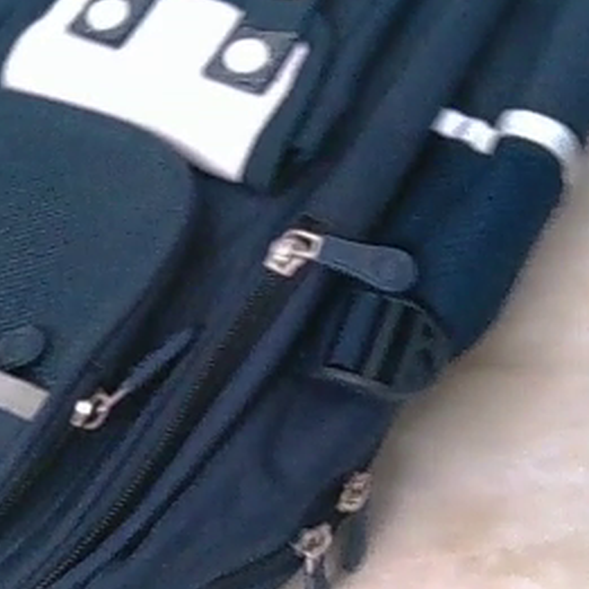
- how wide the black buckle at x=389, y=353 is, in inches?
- Approx. 1.3 inches
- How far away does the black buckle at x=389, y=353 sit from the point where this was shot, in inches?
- Approx. 9.6 inches
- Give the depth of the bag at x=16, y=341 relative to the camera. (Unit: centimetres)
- Approx. 25.2 centimetres
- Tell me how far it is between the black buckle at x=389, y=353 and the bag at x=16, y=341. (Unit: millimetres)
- Approx. 105 millimetres
